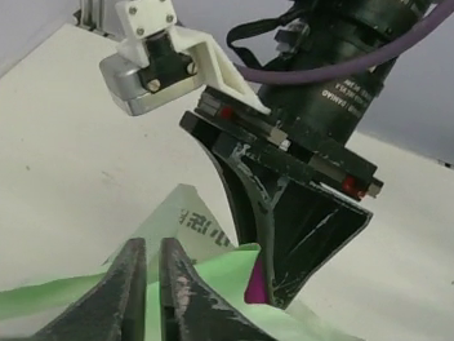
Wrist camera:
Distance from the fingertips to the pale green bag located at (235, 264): 14.4 cm.
